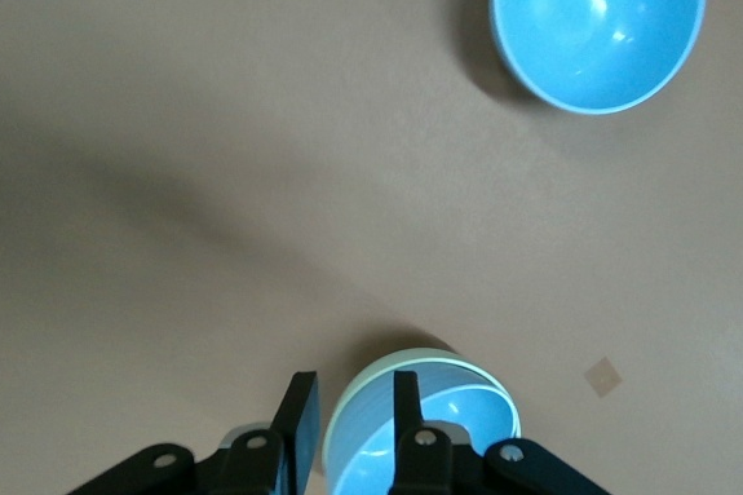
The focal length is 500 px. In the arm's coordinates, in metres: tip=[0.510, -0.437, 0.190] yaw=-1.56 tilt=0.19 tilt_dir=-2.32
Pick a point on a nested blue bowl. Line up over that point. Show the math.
Nested blue bowl: pixel (468, 406)
Where the gripper would land: (333, 239)
Offset right in the image ~ 0.093 m
Offset up in the image ~ -0.124 m
Image right, in the arm's axes = (cos(yaw), sin(yaw)) = (cos(-1.56), sin(-1.56)) = (0.011, -1.000)
Image up, in the arm's axes = (-sin(yaw), cos(yaw)) = (1.000, 0.011)
Move = offset right * image right + offset up * image up = 0.093 * (0.011, -1.000) + (-0.124) * (1.000, 0.011) = (-0.123, -0.094) m
Goal = tip + move = (0.510, -0.437) + (-0.123, -0.094) = (0.387, -0.531) m
Length of the move = sqrt((-0.123)**2 + (-0.094)**2) = 0.155 m
Lined up before the move (within 0.02 m)? 0.155 >= 0.02, so no
